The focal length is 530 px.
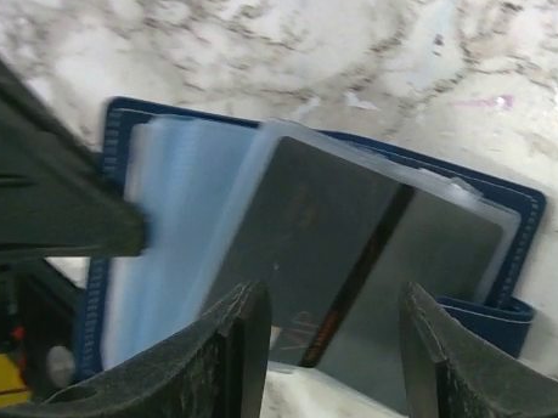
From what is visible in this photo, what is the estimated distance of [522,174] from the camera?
187mm

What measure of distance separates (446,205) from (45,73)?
34.0 cm

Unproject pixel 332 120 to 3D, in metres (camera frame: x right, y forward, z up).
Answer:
(0.025, 0.244, 0.041)

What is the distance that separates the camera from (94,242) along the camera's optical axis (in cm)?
17.1

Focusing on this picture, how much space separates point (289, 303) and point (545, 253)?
0.094 m

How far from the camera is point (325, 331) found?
19.0 centimetres

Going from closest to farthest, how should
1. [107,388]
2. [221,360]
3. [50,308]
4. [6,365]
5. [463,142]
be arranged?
[107,388] < [221,360] < [463,142] < [50,308] < [6,365]

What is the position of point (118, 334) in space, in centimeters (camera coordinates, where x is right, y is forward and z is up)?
(-5.3, 18.4, -4.2)

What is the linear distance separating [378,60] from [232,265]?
0.380 feet

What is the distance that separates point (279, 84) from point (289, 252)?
11.8 centimetres

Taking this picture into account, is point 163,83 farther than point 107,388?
Yes

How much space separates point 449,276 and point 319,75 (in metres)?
0.116

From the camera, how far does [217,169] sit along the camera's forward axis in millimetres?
165

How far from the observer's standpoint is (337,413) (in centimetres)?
24.0

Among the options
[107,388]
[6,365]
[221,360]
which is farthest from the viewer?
[6,365]

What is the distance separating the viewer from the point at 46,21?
0.411m

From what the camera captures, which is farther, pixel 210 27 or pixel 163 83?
pixel 163 83

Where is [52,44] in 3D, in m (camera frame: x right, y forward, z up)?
(-0.160, 0.406, 0.118)

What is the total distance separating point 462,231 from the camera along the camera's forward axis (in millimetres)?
180

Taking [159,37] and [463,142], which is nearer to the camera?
[463,142]

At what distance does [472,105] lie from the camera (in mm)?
201

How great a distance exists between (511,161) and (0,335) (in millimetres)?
380

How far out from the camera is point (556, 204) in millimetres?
179
